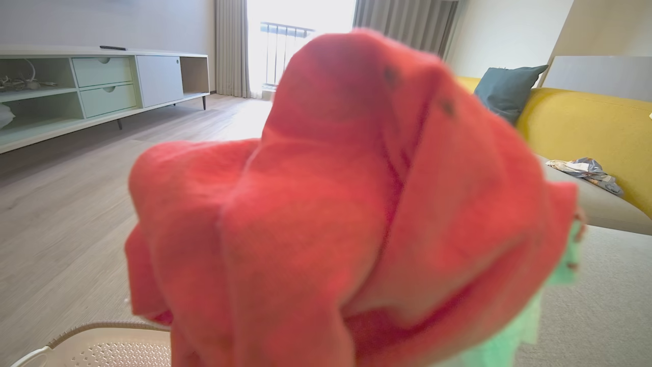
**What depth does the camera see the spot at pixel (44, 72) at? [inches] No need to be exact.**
43 in

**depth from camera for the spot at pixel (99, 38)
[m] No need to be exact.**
1.59 m

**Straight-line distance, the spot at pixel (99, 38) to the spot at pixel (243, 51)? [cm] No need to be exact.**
179 cm

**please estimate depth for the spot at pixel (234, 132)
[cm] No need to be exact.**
197 cm

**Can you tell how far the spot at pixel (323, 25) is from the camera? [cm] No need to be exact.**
319 cm

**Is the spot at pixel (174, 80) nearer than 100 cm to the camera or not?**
no

